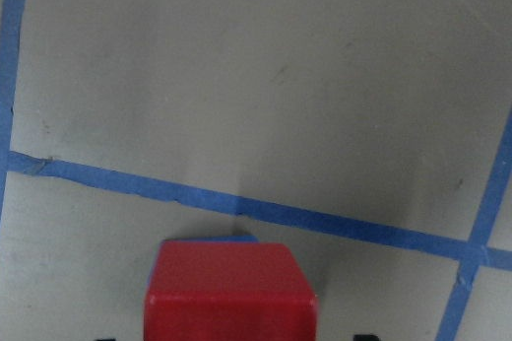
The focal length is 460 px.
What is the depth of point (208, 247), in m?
0.170
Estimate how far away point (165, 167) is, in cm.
21.9
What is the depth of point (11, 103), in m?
0.213
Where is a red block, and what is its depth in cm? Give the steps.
Pixel: (230, 306)
Endpoints: (144, 332), (314, 335)
Size in pixels = √((314 - 144)² + (335 - 332)²) = 170 px
True size ≈ 4.7 cm
Depth = focal length · true size / size in pixels = 460 · 4.7 / 170 = 12.7 cm
